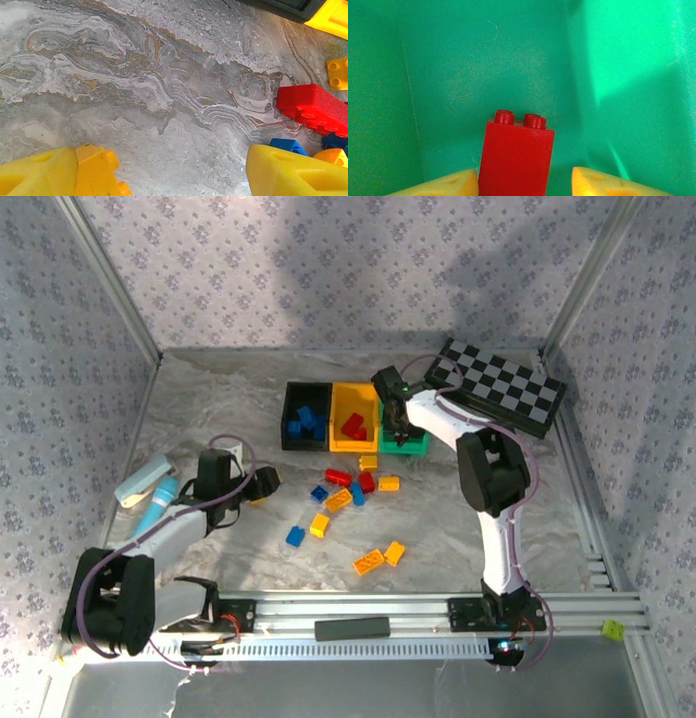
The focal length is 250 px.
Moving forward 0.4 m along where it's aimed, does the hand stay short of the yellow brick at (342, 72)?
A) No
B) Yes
A)
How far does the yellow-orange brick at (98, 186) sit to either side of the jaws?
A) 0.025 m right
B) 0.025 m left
B)
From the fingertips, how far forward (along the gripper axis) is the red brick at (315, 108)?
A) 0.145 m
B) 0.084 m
B)
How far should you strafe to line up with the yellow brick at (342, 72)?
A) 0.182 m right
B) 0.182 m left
A)
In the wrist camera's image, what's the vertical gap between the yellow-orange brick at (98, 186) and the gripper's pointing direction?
0.013 m down
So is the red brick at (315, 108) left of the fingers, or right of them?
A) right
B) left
A)
